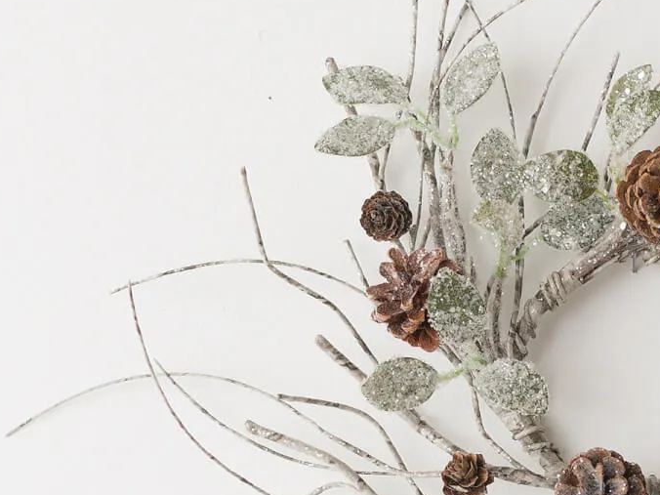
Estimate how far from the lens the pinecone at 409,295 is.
The distance between the lens and the pinecone at 409,295 is 109.4 centimetres.
